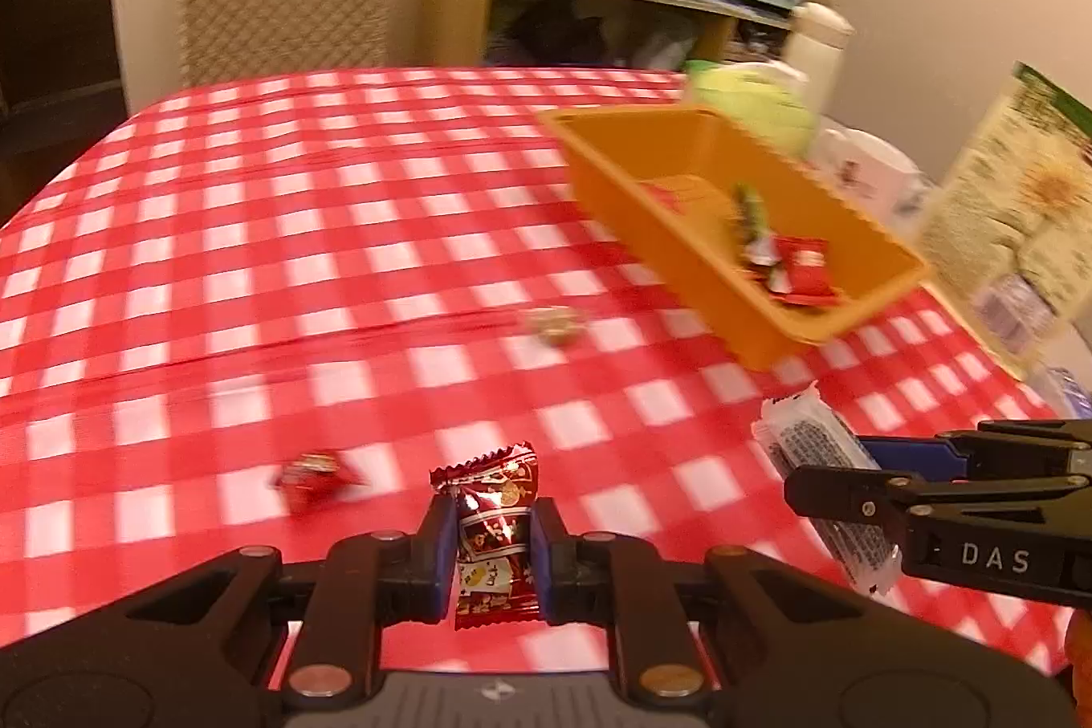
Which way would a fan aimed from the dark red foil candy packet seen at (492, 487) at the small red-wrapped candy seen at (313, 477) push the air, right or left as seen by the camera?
left
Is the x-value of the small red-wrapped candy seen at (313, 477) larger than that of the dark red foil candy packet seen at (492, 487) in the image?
no
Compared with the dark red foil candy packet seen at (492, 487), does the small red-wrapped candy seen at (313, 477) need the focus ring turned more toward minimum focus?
no
